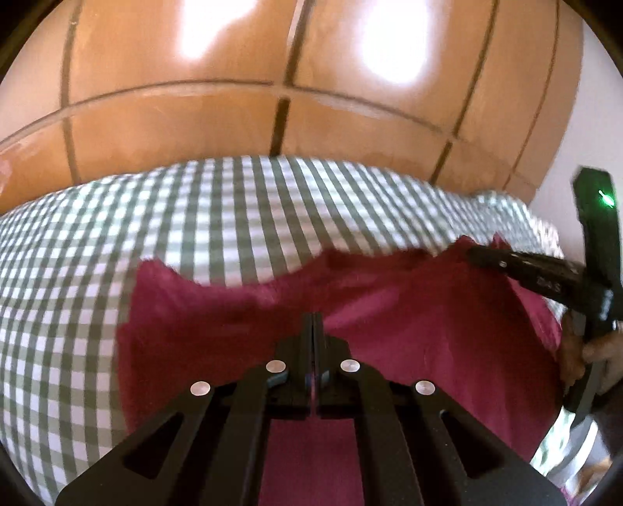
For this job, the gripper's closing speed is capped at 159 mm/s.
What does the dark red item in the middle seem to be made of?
It seems to be made of soft fabric.
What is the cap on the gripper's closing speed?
159 mm/s
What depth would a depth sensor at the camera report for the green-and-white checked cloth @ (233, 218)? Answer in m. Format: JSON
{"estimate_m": 0.237}
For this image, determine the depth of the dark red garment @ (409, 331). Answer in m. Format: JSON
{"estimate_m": 0.149}
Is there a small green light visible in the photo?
Yes, a small green light glows on the black device at the right.
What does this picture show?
A dark red piece of fabric lies on a green-and-white checked cloth in front of a shiny tan tiled surface, with black gripper parts in the foreground and a hand holding a black device at the right.
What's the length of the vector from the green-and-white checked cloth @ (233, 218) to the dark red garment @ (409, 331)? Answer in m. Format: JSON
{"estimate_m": 0.193}
